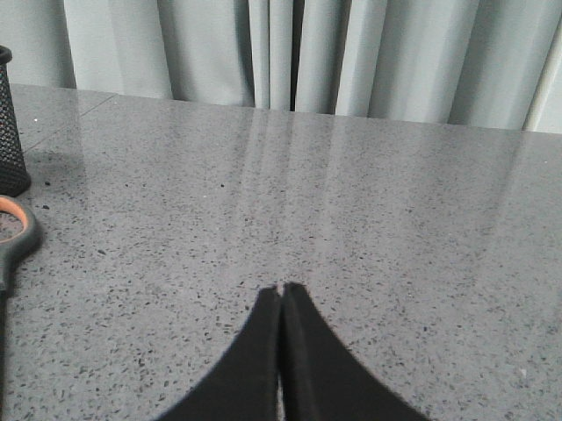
distance camera to the point at <221, 314>	22.6 centimetres
sensor-to-scissors handle seen at <18, 238> distance	25.2 centimetres
the point at <493, 312> depth value	24.7 centimetres
